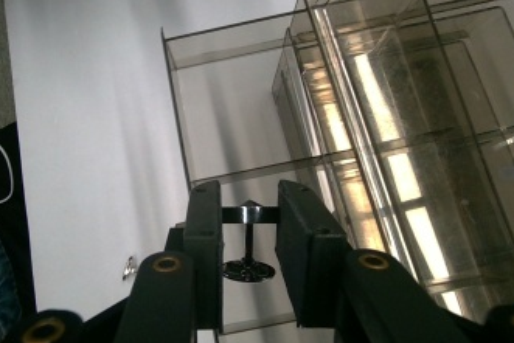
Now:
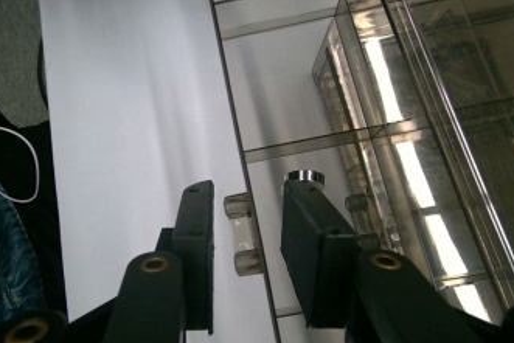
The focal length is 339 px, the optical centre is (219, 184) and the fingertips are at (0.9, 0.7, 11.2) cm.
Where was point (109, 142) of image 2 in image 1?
[76, 157]
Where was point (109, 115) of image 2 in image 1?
[76, 132]
